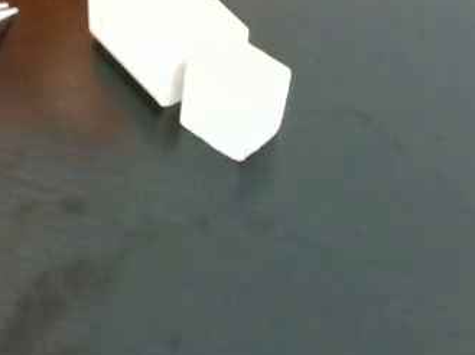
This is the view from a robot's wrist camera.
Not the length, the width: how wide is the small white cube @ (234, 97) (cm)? ~4.5 centimetres.
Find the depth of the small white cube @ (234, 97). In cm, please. ~33.2 centimetres.
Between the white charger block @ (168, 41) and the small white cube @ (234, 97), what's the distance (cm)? ~3.9 centimetres.
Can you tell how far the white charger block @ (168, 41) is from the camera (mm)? ~345 millimetres.
